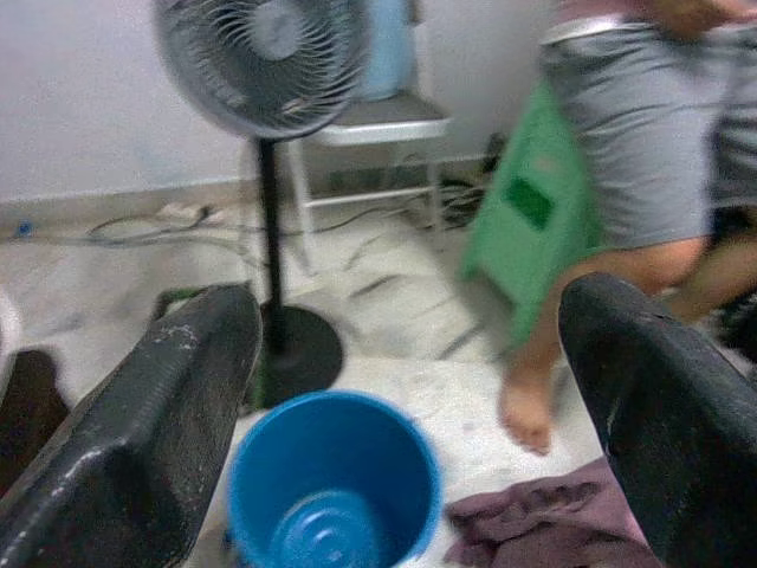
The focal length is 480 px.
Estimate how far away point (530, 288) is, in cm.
108.3
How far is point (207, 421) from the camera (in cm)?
7.5
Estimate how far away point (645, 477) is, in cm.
7.2
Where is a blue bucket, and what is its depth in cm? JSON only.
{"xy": [335, 485], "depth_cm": 83.3}
